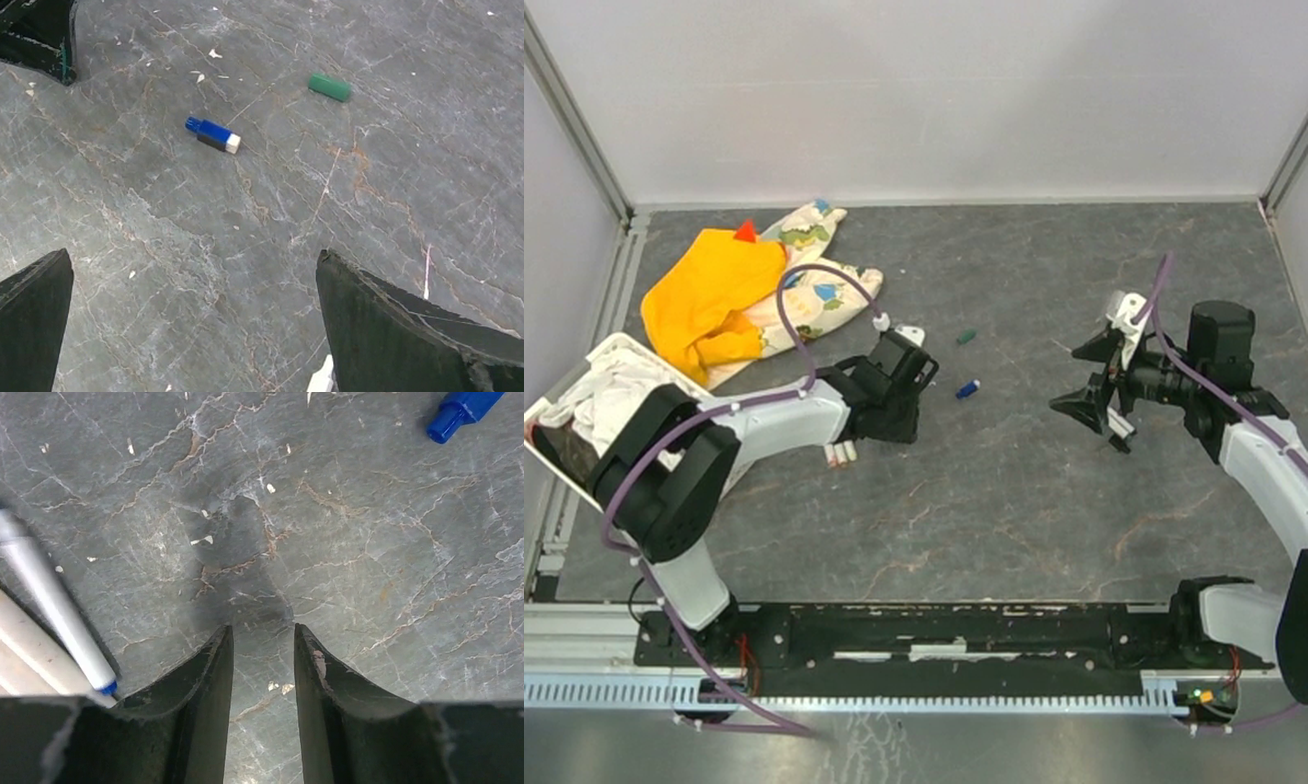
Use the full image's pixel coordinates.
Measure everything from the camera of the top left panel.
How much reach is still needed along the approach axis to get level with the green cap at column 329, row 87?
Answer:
20.9 cm
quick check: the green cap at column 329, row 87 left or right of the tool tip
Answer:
Right
